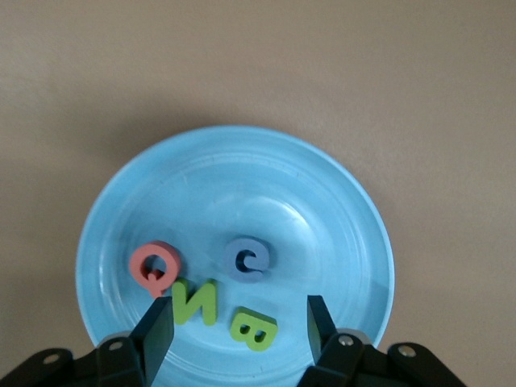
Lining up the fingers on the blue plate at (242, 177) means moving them 0.000 m right and 0.066 m up.
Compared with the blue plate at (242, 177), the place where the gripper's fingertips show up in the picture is lower.
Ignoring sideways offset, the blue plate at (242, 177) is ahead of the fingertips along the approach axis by 0.040 m.
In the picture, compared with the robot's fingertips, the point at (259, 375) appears lower.
